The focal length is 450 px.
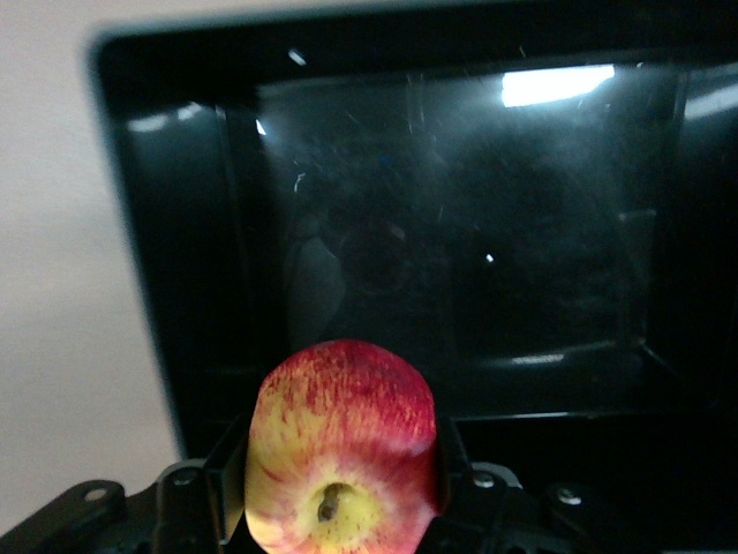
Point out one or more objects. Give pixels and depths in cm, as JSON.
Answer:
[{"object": "apple", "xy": [343, 444], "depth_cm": 12.4}]

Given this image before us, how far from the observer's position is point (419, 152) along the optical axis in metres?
0.252

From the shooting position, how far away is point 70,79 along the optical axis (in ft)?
0.827

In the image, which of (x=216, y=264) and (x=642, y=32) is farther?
(x=216, y=264)

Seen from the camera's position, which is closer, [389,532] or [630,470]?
[389,532]

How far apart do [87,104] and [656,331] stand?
368 mm

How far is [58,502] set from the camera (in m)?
0.102

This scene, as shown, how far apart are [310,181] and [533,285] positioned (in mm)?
147

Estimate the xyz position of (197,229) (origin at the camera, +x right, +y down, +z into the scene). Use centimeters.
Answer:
(-8.9, -2.7, 22.6)

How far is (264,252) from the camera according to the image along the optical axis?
0.275 metres

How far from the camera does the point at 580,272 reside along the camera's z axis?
0.268m

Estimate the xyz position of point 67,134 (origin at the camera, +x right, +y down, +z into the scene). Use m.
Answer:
(-0.180, -0.087, 0.261)

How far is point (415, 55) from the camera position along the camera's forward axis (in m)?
0.210

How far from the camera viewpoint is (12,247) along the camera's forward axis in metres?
0.284

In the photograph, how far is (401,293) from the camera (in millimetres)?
278

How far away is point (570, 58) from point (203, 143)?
197 millimetres

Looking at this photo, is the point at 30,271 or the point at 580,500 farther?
the point at 30,271

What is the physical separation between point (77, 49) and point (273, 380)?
0.233 metres
